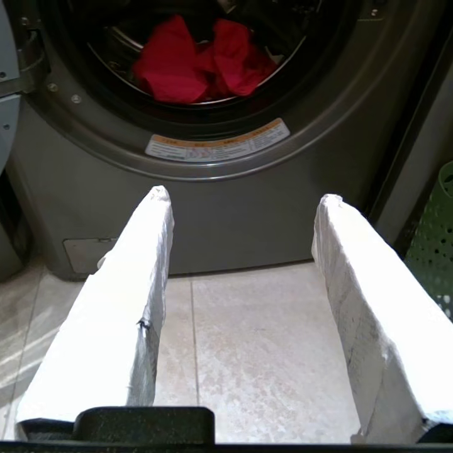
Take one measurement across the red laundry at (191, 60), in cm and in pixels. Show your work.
Physical size: about 23.6 cm
Edge pixels: (140, 56), (275, 68)
Apparent size = sqrt((275 - 140)^2 + (68 - 56)^2) = 136 px
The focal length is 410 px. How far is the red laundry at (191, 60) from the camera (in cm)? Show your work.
Depth = focal length * physical size / apparent size = 410 * 23.6 / 136 = 71.1 cm
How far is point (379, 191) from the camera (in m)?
0.841
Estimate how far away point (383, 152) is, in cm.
74.5
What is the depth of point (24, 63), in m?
0.508
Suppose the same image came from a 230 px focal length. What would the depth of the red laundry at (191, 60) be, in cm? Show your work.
Depth = focal length * physical size / apparent size = 230 * 23.6 / 136 = 39.9 cm
